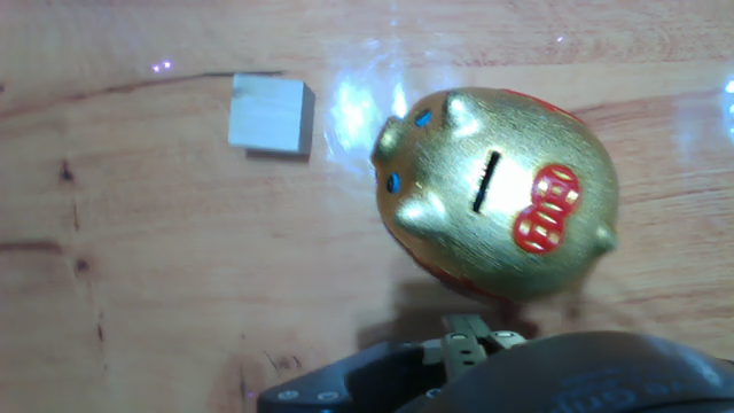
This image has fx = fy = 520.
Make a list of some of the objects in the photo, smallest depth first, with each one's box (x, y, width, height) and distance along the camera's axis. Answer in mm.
1. gold piggy bank: [372, 88, 246, 214]; 289 mm
2. white cube: [228, 73, 87, 82]; 366 mm

